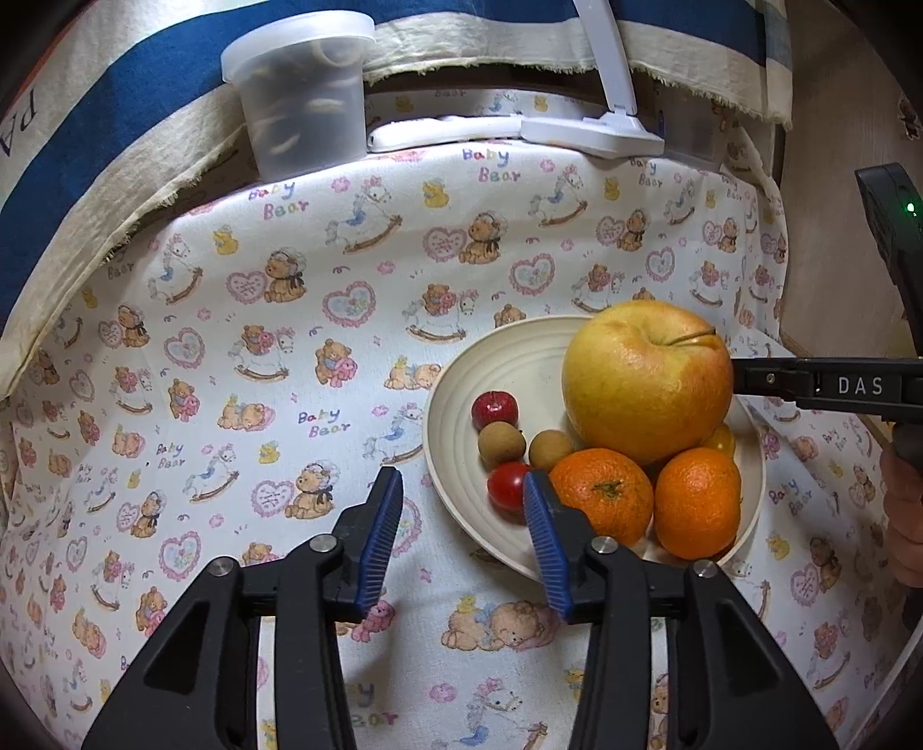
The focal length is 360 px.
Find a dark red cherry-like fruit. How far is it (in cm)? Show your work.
Pixel: (495, 408)
Edge pixels: (471, 412), (518, 407)
Span in the image = sqrt((518 - 471)^2 + (412 - 407)^2) = 47 px
Actual span: about 2.5 cm
Distance from the camera = focal length * actual span / span in the image = 360 * 2.5 / 47 = 19.1 cm
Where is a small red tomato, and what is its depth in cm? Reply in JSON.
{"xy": [508, 485], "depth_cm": 15.5}
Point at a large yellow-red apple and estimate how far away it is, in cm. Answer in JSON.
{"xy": [644, 381], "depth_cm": 12.8}
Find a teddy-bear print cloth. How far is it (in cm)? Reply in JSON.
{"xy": [231, 347], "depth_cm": 21.5}
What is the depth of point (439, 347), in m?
0.256
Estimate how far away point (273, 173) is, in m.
0.172
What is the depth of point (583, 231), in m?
0.236
